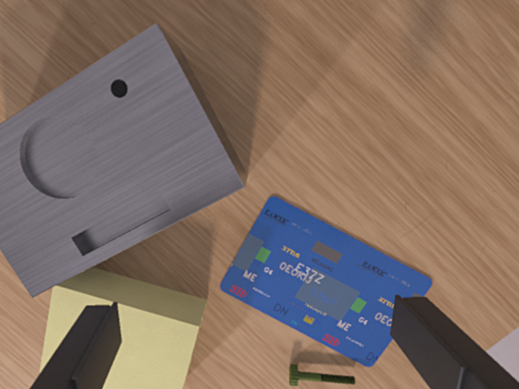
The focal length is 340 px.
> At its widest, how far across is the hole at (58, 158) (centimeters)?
3 cm
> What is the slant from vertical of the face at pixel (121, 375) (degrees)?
90°
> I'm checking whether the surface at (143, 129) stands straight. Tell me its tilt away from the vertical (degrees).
90°
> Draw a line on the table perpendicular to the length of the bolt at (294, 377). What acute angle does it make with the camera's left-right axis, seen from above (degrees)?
86°
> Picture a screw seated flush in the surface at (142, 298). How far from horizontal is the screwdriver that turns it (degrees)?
0°
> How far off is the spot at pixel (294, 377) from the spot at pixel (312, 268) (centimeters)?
5 cm
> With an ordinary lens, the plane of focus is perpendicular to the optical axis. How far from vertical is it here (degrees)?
80°
